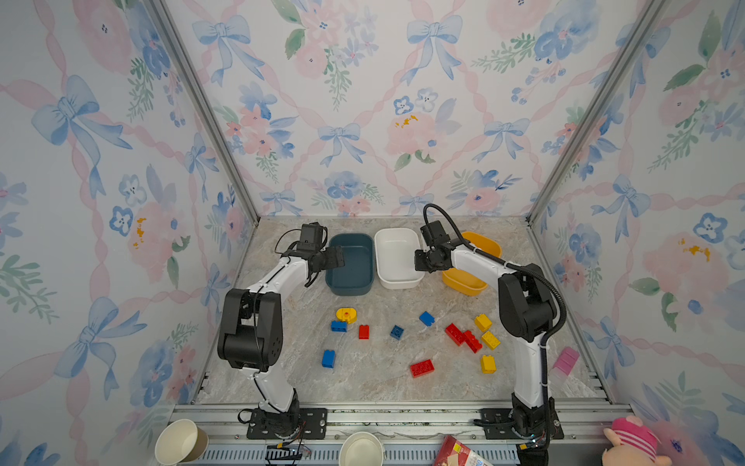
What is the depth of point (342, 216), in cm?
125.9
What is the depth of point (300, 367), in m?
0.849
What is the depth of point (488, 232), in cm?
119.1
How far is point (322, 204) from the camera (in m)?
1.220
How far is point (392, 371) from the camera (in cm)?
84.3
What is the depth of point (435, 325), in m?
0.930
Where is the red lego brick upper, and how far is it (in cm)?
(451, 331), 90.2 cm
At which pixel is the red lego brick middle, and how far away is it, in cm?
(470, 339), 87.0 cm
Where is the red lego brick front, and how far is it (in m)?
(422, 368), 0.833 m
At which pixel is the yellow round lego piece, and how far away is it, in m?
(349, 315), 0.921 m
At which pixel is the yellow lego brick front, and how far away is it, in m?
(488, 362), 0.834 m
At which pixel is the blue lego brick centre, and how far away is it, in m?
(427, 319), 0.944 m
